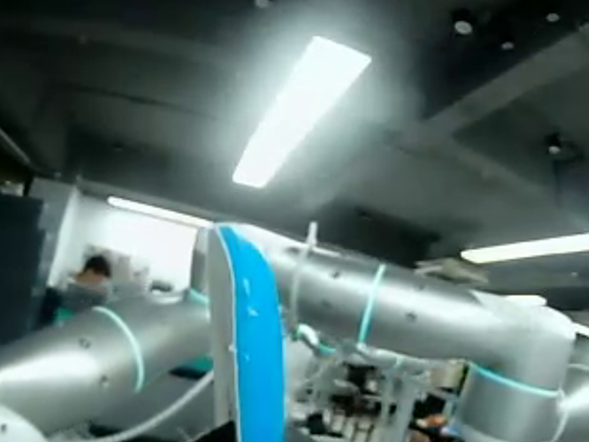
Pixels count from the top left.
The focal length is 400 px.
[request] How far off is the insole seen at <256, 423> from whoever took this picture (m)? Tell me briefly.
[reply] Estimated at 0.09 meters.
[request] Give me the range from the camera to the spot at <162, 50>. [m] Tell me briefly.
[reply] About 2.72 meters.
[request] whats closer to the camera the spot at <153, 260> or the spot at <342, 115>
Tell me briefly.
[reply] The spot at <342, 115> is closer to the camera.
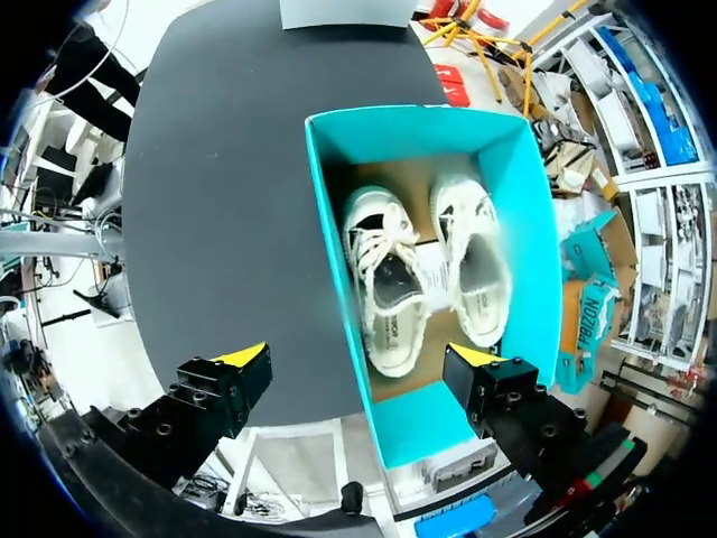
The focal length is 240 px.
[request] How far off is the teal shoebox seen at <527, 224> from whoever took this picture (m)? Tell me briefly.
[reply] Estimated at 0.27 meters.
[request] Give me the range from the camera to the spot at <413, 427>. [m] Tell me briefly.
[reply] About 0.28 meters.
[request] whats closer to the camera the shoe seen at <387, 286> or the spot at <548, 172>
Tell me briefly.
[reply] The shoe seen at <387, 286> is closer to the camera.
